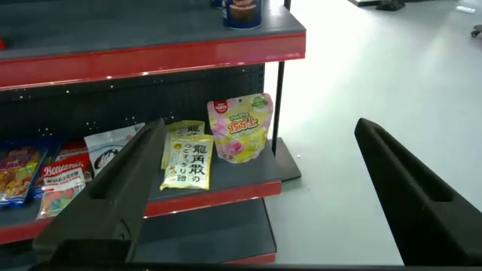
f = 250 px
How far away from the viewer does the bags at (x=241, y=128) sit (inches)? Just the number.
26.6

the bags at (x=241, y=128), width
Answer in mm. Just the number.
163

